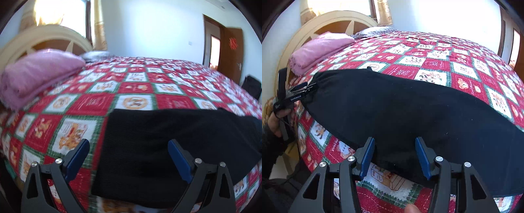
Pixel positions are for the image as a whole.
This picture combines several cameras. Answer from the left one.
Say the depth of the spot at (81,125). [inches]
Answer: About 6.4 in
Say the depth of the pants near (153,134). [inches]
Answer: About 5.0 in
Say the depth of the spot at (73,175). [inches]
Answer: About 2.4 in
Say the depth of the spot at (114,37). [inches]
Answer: About 72.1 in
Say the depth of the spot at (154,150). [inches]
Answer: About 4.4 in
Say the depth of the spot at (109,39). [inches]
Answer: About 73.1 in
